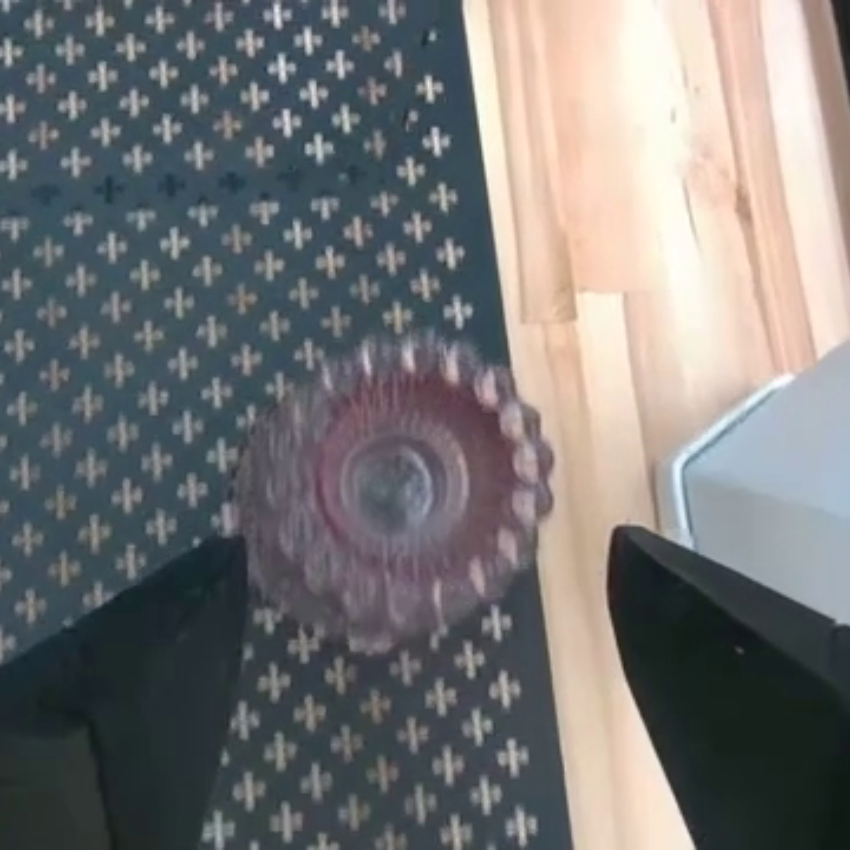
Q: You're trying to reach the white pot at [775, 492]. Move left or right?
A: right
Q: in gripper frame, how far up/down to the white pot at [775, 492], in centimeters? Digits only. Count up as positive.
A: -5.0
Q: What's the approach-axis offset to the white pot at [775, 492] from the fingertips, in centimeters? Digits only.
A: 12.9
